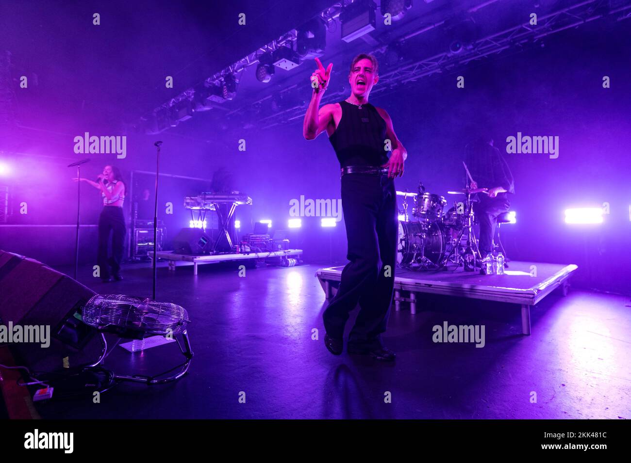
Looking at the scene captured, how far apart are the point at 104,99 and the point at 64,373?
816 centimetres

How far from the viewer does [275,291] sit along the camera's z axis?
17.2 ft

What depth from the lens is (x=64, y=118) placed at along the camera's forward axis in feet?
29.5

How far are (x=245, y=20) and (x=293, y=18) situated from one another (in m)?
0.80

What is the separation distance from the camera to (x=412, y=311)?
380 cm

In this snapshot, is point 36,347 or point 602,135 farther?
point 602,135

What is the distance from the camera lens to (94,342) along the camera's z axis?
2.25m

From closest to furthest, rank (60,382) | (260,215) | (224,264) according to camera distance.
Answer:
1. (60,382)
2. (224,264)
3. (260,215)

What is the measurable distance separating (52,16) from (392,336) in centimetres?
714

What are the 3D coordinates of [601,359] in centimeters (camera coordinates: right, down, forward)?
(219, 98, 234)

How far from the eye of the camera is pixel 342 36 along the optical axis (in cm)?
589

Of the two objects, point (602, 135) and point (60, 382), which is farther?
point (602, 135)

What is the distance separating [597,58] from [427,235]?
17.0 ft

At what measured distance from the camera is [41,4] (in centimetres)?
478

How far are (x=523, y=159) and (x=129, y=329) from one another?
8.05 metres

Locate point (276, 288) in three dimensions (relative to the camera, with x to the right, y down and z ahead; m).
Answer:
(-0.70, 1.03, 5.49)

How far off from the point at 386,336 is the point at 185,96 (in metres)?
9.34

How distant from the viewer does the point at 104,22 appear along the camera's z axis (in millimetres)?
5133

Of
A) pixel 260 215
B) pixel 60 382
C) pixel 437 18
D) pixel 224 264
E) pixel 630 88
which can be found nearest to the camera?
pixel 60 382

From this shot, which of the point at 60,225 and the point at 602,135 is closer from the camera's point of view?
the point at 602,135

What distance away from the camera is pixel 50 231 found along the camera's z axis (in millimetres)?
8898

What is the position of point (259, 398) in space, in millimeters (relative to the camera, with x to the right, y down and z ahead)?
(-314, 937, 1716)

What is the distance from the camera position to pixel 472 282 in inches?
138
